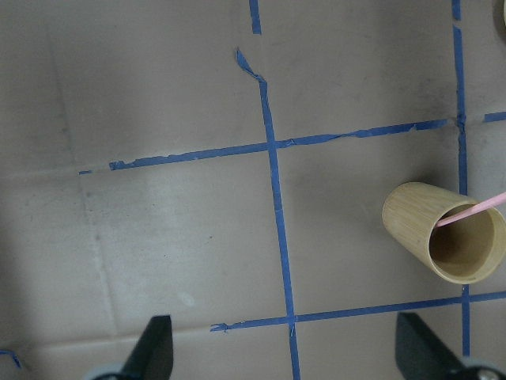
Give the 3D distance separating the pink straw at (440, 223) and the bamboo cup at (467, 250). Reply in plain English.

They're about 4.2 cm apart.

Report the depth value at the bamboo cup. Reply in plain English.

Depth: 39.4 cm.

